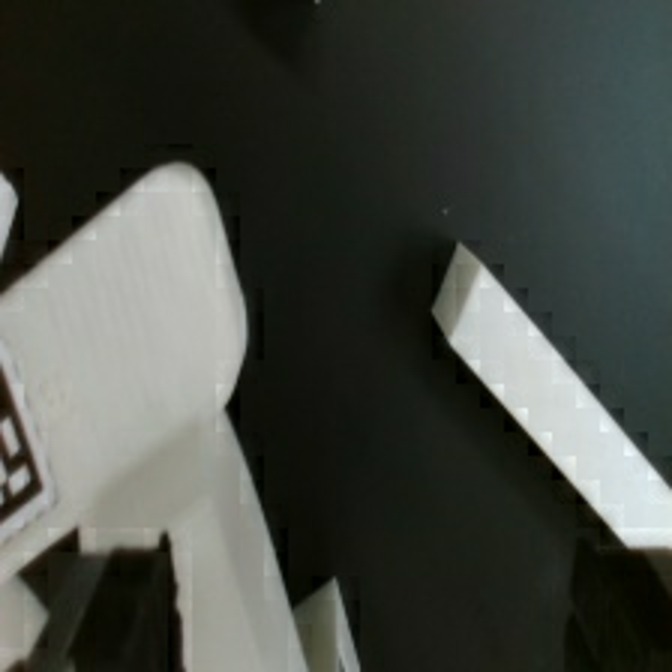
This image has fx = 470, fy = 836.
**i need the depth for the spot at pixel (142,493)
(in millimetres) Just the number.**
114

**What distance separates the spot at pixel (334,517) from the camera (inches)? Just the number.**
8.7

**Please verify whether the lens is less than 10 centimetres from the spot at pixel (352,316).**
No.

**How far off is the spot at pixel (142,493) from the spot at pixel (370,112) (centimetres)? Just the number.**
12.4

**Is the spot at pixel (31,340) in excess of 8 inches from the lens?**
No.

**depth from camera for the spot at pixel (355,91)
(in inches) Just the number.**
7.6

